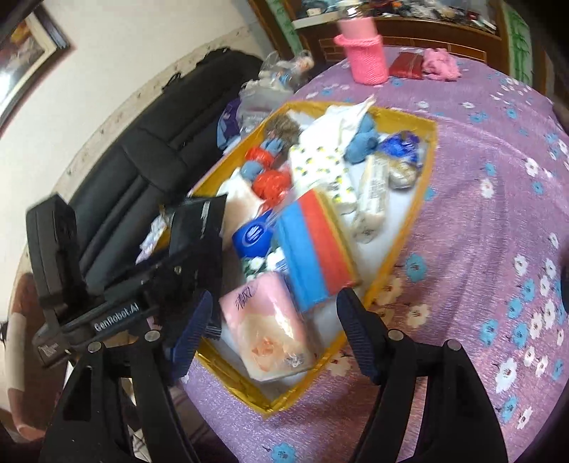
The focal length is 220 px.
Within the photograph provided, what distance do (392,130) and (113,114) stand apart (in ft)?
4.365

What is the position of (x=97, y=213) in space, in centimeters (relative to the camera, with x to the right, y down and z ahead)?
(-84.8, -9.7, 80.9)

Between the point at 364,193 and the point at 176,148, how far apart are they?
1.050 m

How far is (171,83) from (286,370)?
54.64 inches

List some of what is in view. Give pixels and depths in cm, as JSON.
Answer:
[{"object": "tray", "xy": [423, 185], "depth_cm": 14.7}, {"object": "pink tissue pack", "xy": [270, 324], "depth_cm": 13.9}]

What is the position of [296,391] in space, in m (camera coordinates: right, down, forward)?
(0.014, 0.097, 0.109)

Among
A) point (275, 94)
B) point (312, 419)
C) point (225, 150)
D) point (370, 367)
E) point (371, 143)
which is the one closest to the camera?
point (370, 367)

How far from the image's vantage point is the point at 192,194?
0.872 ft

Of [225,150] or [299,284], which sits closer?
[299,284]

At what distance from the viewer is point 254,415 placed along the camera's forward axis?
0.445 feet

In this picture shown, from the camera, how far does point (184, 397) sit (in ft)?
0.542

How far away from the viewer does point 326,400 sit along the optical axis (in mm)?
126

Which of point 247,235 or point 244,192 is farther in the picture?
point 244,192

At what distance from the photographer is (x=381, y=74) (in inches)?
11.89

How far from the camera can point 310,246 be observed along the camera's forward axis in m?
0.150

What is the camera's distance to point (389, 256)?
0.442 feet

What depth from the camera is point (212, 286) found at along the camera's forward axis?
0.583 ft

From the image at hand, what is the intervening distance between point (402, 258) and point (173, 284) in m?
0.179
